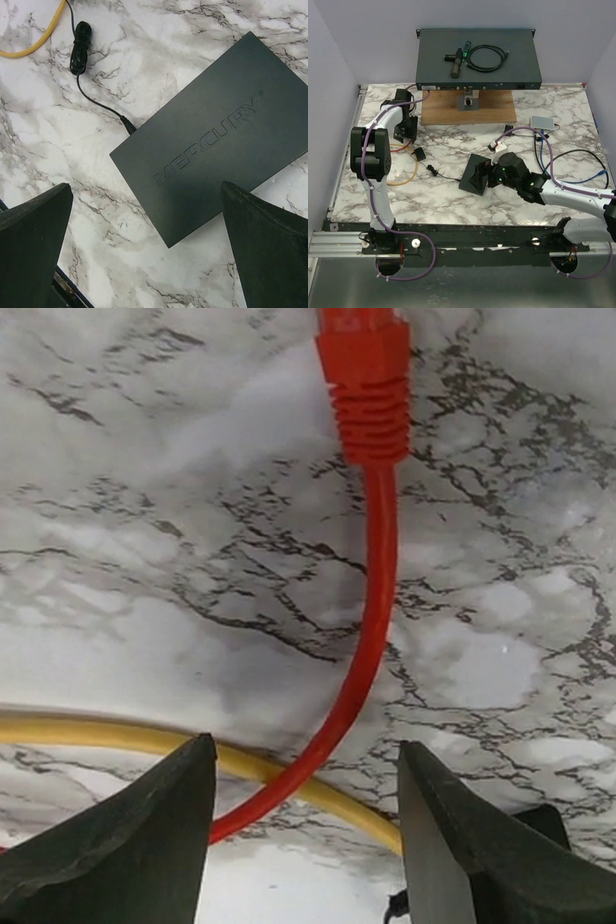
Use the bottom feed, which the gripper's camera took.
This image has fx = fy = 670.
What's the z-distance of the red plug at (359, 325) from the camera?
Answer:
10.2 cm, roughly.
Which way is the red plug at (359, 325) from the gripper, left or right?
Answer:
Right, judging by the image.
